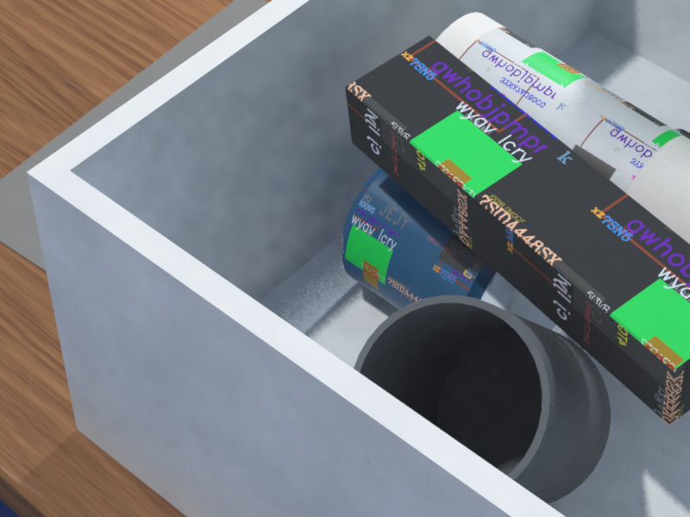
Operator: Which is at a greater distance from the camera, the point at (296, 360) or the point at (482, 53)? Tell me briefly.
Robot: That's the point at (482, 53).
Operator: Need to know if the point at (140, 279) is further from the camera than the point at (151, 35). Reply YES or NO.
Robot: NO
Operator: Camera distance of the point at (659, 343), in cm? Tell me briefly.
Robot: Looks like 62.7 centimeters.
Operator: Measure the point at (659, 343) to the box seen at (535, 215), straight line. (Unit: cm) Tell me briefly.
Robot: ~7.8 centimeters
Operator: What's the 3D distance the point at (296, 360) to the point at (151, 35), in cm? Tell me briefly.
Robot: About 42.0 centimeters apart.
Operator: How far is the point at (144, 418) from the point at (482, 53), in cm? Tell me briefly.
Robot: About 22.6 centimeters.
Operator: For this image, determine the depth of the point at (616, 428). (Unit: cm) Tell me briefly.
Robot: Looks like 77.6 centimeters.
Operator: Now find how far the point at (140, 279) is from the point at (616, 428). (Unit: cm) Tell me briefly.
Robot: About 25.7 centimeters apart.
